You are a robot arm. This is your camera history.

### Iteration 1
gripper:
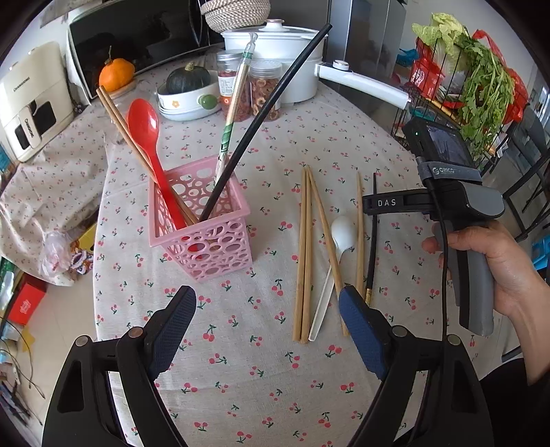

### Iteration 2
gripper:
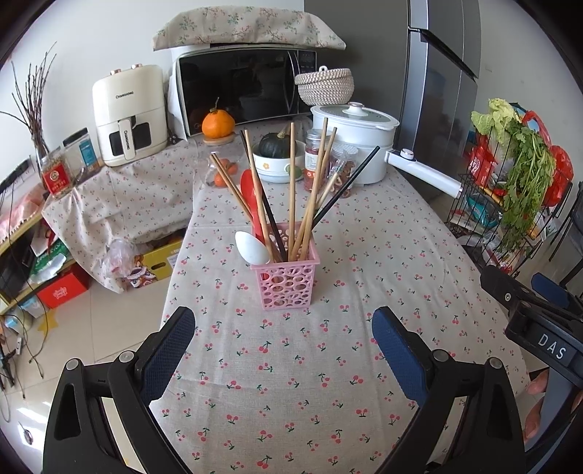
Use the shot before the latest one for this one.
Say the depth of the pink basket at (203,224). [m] approximately 0.143 meters
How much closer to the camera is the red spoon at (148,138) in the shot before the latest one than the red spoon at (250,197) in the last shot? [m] 0.130 meters
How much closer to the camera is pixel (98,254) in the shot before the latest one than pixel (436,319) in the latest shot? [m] 0.047 meters
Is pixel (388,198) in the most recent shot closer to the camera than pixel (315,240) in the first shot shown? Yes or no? no
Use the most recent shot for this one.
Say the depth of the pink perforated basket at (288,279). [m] approximately 0.272 meters
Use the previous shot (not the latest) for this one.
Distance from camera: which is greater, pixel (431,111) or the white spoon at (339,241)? pixel (431,111)
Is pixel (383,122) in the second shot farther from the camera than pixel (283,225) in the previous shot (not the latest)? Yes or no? yes
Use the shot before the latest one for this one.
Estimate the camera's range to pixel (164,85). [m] approximately 0.351 meters
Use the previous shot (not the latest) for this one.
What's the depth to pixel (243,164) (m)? approximately 0.320 meters
